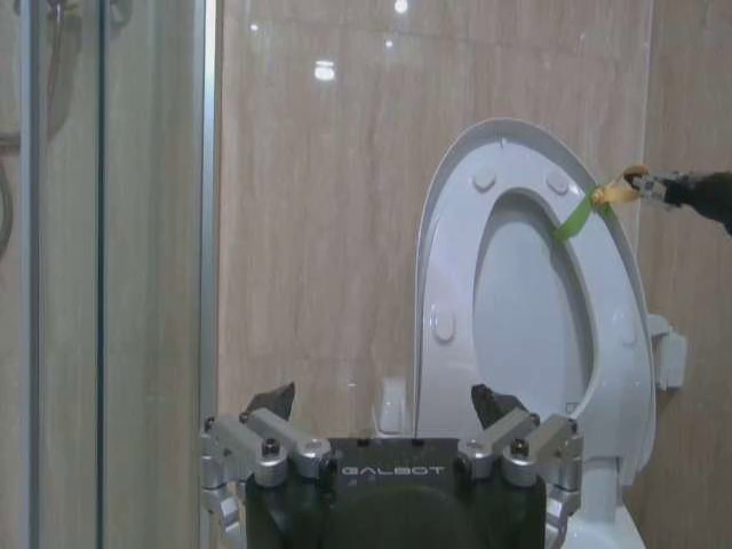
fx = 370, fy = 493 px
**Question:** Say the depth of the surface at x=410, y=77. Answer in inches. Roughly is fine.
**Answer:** Approximately 35 inches.

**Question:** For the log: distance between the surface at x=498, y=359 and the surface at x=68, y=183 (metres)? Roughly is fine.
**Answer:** 0.63 metres

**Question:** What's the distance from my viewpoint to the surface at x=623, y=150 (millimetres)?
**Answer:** 962 millimetres.

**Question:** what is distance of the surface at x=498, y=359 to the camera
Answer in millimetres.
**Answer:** About 632 millimetres.

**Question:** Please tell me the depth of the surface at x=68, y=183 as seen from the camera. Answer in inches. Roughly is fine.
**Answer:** Depth: 16 inches.

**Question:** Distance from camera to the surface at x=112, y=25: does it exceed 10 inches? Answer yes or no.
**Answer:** Yes

